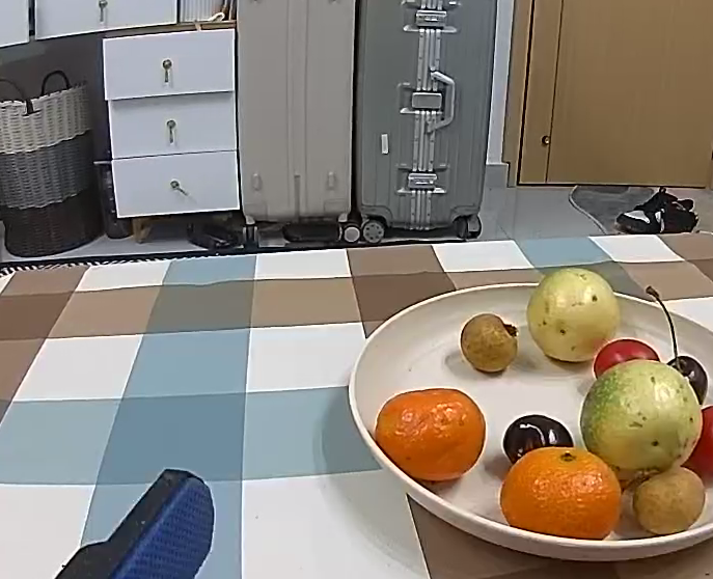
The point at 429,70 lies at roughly 1.82 m from the camera.
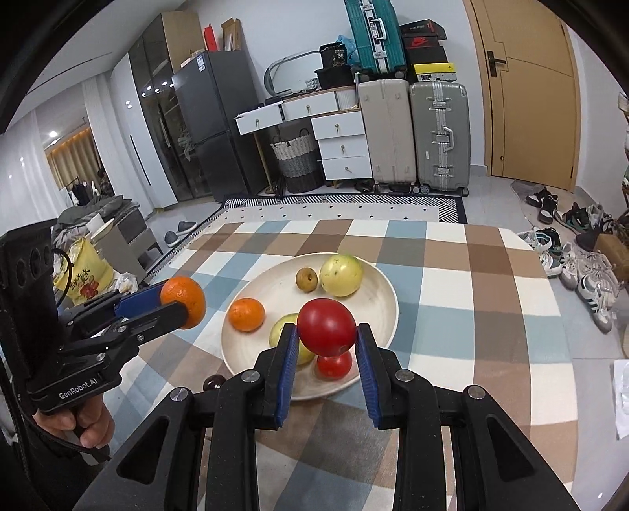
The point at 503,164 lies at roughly 1.67 m from the camera.
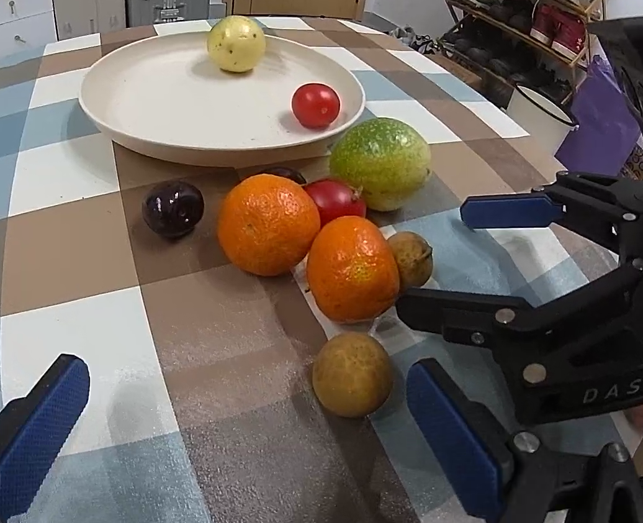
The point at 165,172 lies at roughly 0.25 m from the camera.
